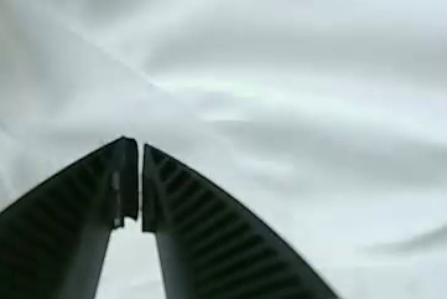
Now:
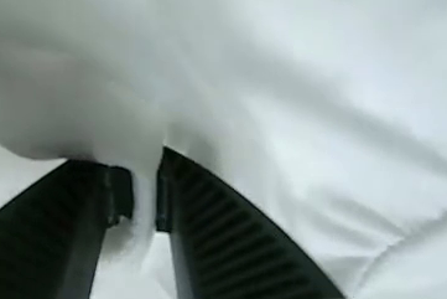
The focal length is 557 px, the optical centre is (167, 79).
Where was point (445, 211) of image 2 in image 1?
out of view
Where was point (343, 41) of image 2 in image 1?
out of view
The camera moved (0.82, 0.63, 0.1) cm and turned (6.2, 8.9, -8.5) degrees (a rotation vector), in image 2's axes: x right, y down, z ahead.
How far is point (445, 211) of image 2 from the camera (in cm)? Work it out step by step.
Match in image 1: out of view, so can't triangulate
Estimated depth ~ 18.2 cm
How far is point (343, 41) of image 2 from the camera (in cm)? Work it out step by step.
Match in image 1: out of view, so can't triangulate
Estimated depth ~ 16.1 cm
